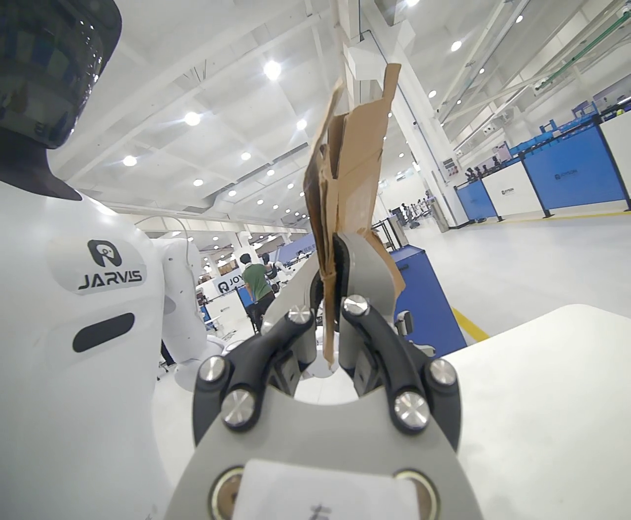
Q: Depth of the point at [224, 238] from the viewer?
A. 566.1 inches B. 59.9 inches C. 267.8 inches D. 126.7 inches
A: C.
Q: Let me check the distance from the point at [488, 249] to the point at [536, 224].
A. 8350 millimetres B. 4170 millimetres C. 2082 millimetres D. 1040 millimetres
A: D.
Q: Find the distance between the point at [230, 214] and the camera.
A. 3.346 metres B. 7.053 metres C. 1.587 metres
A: B.
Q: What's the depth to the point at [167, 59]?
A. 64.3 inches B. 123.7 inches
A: B.
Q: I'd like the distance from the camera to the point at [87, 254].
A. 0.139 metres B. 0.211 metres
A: B.
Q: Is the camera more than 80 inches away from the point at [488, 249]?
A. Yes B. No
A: A.
